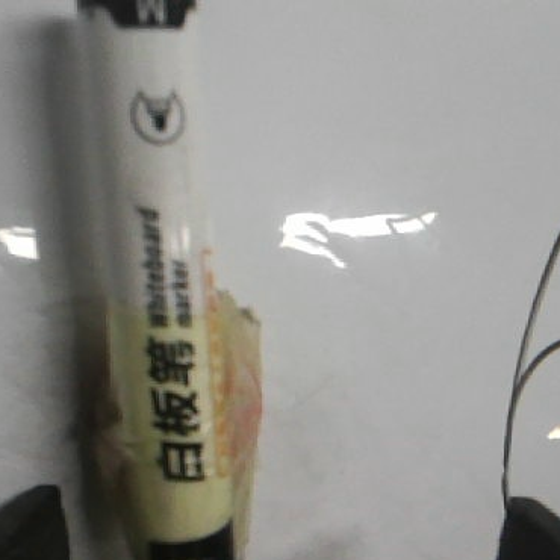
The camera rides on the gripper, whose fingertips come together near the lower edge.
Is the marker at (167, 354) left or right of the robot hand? left
